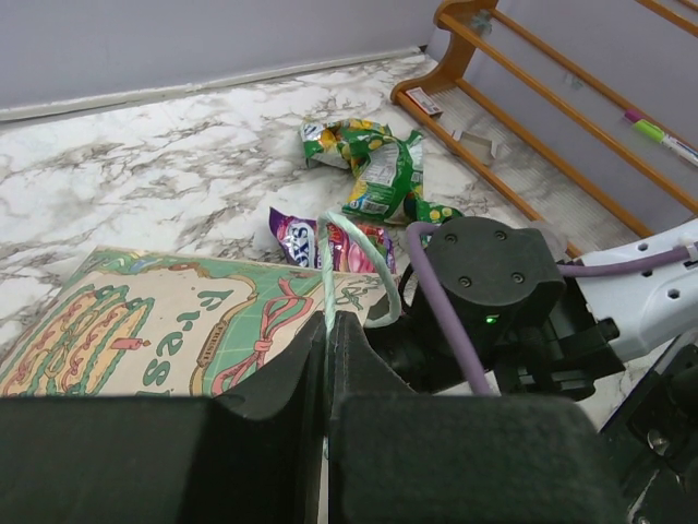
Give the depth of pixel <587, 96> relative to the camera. 25.7 inches
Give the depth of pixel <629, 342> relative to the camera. 9.6 inches
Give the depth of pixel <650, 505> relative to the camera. 17.2 inches
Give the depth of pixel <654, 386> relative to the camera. 20.7 inches
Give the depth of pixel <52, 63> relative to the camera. 21.6 inches
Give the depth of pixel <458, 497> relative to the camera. 1.1 inches
